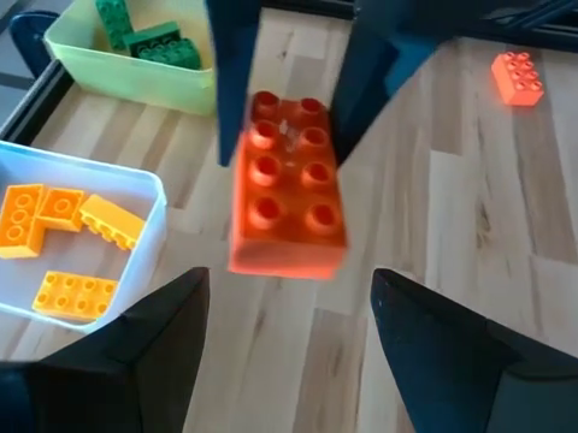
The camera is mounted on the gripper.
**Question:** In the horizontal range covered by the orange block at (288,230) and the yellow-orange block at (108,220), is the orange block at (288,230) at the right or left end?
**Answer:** right

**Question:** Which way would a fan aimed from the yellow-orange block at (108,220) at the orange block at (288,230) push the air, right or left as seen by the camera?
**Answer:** right

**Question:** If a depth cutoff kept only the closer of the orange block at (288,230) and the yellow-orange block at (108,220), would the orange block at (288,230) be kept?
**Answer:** yes

